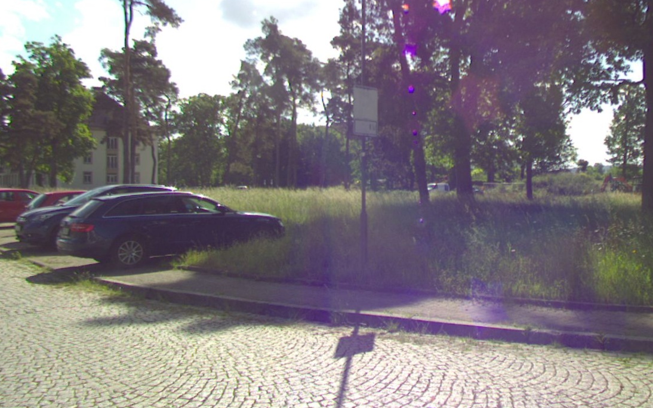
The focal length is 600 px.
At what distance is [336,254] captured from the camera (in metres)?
9.98

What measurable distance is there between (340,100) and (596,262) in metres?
66.5

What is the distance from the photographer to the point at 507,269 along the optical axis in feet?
26.5

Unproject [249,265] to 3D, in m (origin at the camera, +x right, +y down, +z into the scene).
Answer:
(-1.25, 1.00, 10.43)

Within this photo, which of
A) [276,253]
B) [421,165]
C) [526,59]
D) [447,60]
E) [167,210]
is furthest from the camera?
[447,60]

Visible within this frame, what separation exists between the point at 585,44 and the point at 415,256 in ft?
36.0

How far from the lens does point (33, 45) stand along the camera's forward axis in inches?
2902

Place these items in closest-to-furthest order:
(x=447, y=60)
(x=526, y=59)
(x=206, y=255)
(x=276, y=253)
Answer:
(x=276, y=253) < (x=206, y=255) < (x=526, y=59) < (x=447, y=60)

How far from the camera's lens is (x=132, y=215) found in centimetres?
1216

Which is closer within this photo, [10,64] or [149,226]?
[149,226]

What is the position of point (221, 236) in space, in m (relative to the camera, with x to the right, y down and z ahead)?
(-2.14, 0.65, 12.98)

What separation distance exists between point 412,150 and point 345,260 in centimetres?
2397

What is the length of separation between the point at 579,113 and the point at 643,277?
19869 millimetres

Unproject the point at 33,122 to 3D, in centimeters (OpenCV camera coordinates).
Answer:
(-2980, -829, 6626)

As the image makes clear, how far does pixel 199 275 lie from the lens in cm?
1075

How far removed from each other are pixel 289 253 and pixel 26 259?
730 cm

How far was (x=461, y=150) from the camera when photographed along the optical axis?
39433 millimetres

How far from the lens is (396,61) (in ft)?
98.7

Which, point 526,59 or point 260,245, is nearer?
point 260,245

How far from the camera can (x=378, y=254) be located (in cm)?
931

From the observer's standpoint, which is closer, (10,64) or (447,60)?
(447,60)

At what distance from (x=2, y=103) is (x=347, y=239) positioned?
200 feet

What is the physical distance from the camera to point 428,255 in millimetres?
8900
